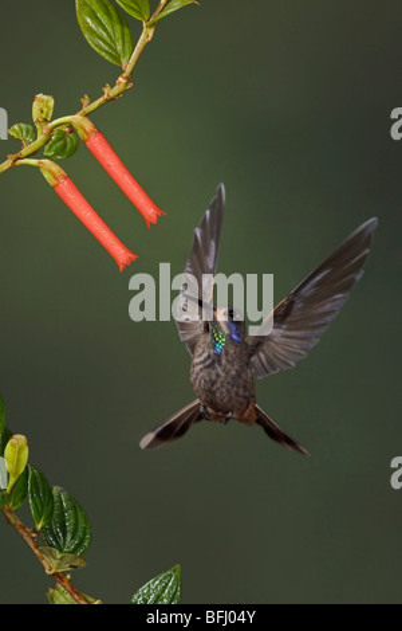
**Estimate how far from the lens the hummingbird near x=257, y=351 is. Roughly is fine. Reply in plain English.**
That's 538 millimeters.

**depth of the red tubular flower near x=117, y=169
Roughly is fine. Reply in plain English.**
I'd estimate 451 millimeters.

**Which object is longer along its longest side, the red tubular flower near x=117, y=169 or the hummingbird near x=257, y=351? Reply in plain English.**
The hummingbird is larger.

